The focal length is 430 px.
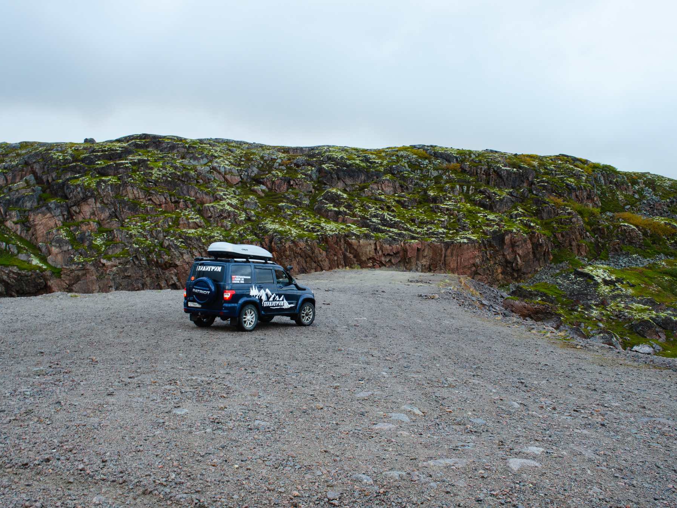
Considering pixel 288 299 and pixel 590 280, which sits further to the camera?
pixel 590 280

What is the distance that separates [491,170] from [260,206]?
41.9m

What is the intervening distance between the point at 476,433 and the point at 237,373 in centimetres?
494

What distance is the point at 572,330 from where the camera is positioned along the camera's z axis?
2693cm

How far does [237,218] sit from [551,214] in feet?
152

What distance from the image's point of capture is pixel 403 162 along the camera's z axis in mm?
78070

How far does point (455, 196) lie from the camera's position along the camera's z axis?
67.3 m

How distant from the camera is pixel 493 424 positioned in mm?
6666

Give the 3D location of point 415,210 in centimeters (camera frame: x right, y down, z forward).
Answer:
(1101, -619, 6151)

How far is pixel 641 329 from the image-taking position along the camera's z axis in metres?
34.4

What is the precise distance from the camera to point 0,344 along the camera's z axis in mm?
10673

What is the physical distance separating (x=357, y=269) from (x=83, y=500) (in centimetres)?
4007

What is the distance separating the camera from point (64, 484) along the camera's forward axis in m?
4.32

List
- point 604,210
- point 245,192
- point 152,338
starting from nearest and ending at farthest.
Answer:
1. point 152,338
2. point 245,192
3. point 604,210

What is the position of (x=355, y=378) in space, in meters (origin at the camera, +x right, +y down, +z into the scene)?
(0.36, 2.59, 8.96)

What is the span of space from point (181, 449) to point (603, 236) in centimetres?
7247

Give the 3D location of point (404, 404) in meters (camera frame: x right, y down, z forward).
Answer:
(1.15, 2.60, 7.45)

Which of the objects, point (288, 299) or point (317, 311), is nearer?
point (288, 299)

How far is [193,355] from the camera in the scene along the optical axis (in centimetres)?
1045

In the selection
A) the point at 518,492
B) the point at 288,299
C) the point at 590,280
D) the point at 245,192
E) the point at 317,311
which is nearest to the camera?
the point at 518,492

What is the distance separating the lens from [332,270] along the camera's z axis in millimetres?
44593

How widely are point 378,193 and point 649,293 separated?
3623 centimetres

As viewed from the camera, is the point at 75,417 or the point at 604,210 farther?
the point at 604,210
